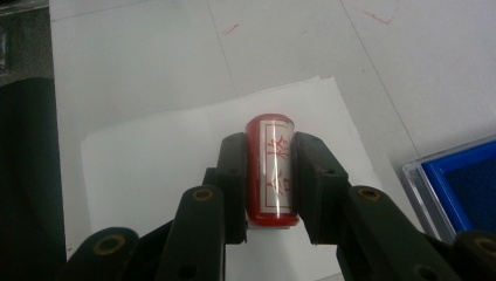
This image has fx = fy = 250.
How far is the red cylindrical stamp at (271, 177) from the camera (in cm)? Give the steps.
Physical size ≈ 4.2 cm
Edge pixels: (271, 114), (272, 226)
Size in pixels = sqrt((272 - 271)^2 + (226 - 114)^2) = 112 px
Depth = focal length * physical size / size in pixels = 250 * 4.2 / 112 = 9.4 cm
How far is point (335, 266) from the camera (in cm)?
12.6
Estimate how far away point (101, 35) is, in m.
0.168
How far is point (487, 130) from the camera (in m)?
0.151
